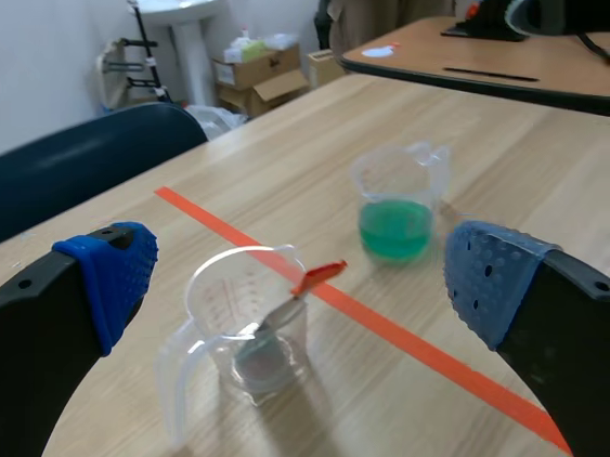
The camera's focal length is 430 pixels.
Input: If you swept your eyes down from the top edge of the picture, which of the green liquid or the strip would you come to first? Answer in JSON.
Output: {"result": "the green liquid"}
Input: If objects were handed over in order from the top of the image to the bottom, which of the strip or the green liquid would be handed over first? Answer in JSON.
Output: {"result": "the green liquid"}
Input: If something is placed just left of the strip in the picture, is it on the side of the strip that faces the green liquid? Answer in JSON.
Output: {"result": "yes"}
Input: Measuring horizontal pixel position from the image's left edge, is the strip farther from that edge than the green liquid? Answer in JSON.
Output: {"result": "yes"}
